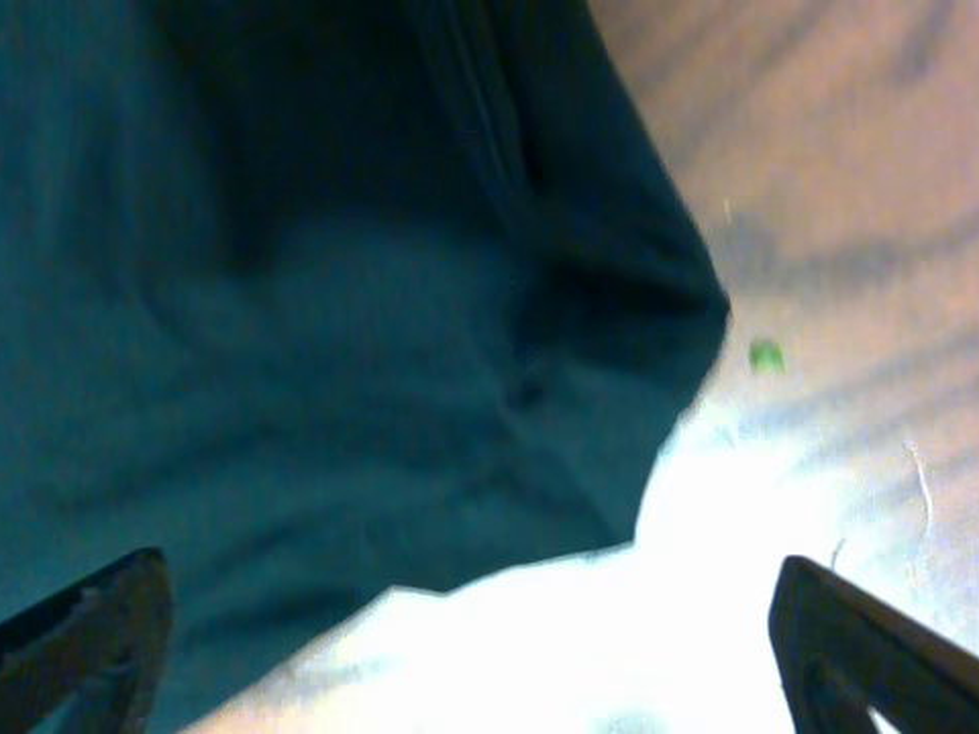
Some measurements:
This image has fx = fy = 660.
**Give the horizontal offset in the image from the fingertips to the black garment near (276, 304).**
left: 2 inches

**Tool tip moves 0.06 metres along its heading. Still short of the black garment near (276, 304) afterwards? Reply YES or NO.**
YES

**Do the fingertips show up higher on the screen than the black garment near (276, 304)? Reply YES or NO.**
NO

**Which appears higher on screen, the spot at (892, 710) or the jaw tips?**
the jaw tips

